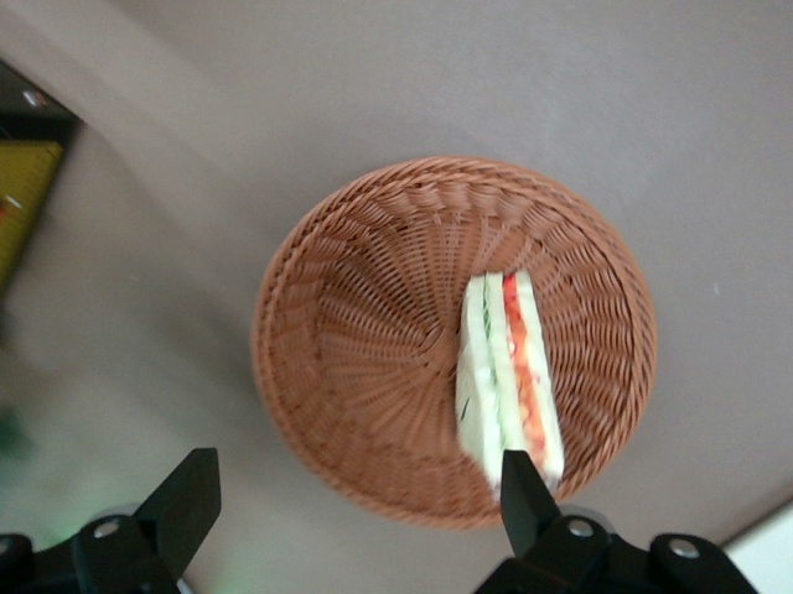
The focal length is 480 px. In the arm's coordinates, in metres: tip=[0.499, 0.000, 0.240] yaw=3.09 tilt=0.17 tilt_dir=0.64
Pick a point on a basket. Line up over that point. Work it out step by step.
Basket: pixel (356, 322)
Where the gripper would land: (420, 291)
Gap right in the picture ≈ -0.053 m
Gap up in the picture ≈ -0.027 m
Picture right, in the arm's axes = (cos(yaw), sin(yaw)) = (cos(3.09), sin(3.09)) = (-0.999, 0.052)
Picture up, in the arm's axes = (-sin(yaw), cos(yaw)) = (-0.052, -0.999)
Move = gap right × picture right + gap up × picture up = -0.053 × (-0.999, 0.052) + (-0.027) × (-0.052, -0.999) = (0.054, 0.024) m
New position = tip + move = (0.499, 0.000) + (0.054, 0.024) = (0.553, 0.024) m
Distance to move = √(0.054² + 0.024²) = 0.059 m
Lined up before moving (within 0.02 m)? 0.059 ≥ 0.02, so no
